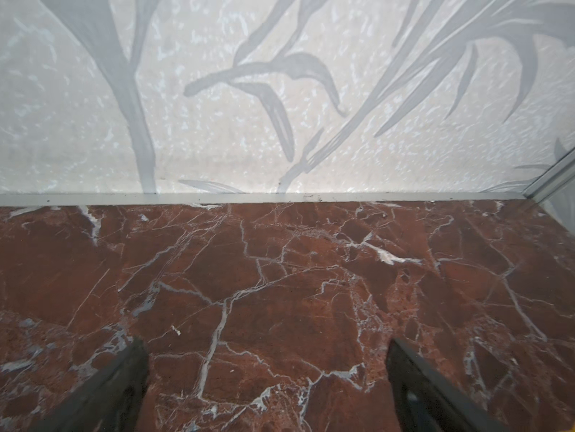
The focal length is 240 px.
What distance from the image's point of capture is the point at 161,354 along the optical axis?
20.9 cm

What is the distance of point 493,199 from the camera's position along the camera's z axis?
53.8cm

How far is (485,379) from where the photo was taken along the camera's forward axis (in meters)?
0.277

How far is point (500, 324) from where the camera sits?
32.9 centimetres

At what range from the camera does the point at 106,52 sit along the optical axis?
221 millimetres

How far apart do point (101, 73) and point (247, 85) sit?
0.152 metres

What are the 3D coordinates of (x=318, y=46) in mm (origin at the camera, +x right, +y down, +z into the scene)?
(34, -178, 276)

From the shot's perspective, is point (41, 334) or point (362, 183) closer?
point (41, 334)

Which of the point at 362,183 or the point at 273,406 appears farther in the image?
the point at 362,183

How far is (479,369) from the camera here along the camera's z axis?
11.14 inches

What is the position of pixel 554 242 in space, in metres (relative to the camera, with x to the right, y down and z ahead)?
(0.478, 0.044, 0.480)

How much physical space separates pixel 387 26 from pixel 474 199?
0.382 m

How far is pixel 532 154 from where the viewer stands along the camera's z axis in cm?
53.0

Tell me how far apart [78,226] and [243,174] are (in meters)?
0.218

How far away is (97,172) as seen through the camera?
11.83 inches

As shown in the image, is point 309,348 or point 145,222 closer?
point 309,348

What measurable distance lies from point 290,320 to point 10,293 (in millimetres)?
271

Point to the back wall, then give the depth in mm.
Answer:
(232, 130), 315 mm
